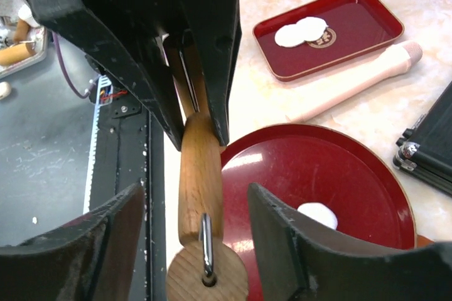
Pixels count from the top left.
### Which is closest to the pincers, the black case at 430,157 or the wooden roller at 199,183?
The wooden roller.

